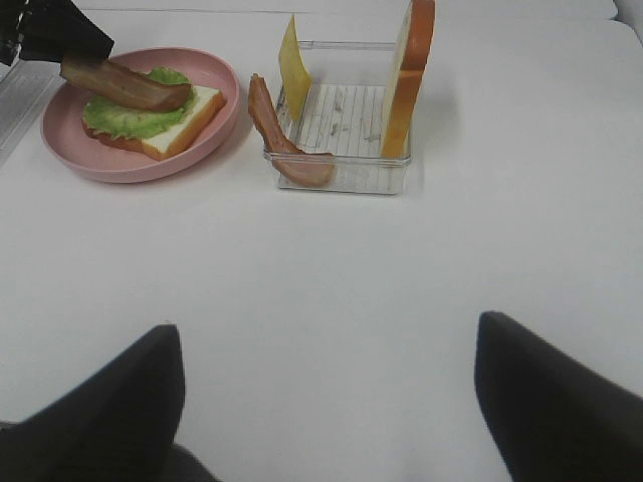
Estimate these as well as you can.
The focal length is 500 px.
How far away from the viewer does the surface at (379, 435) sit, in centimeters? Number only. 33.4
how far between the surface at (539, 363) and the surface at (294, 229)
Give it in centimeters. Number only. 36.6
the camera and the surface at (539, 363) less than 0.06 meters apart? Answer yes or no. No
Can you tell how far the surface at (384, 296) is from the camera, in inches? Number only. 15.8
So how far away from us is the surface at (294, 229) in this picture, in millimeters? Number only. 452
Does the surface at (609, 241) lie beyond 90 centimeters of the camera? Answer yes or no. No
